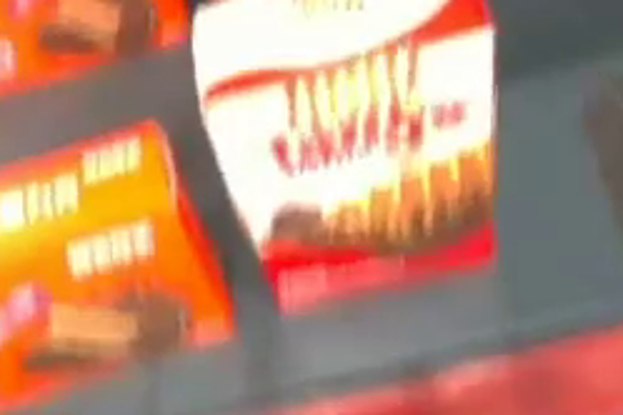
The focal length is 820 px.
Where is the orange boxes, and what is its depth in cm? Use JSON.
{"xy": [53, 263], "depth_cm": 31.4}
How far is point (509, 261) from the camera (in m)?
0.359
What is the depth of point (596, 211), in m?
0.364
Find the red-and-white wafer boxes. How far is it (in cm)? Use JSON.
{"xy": [346, 138], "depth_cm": 29.9}
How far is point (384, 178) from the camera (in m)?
0.315
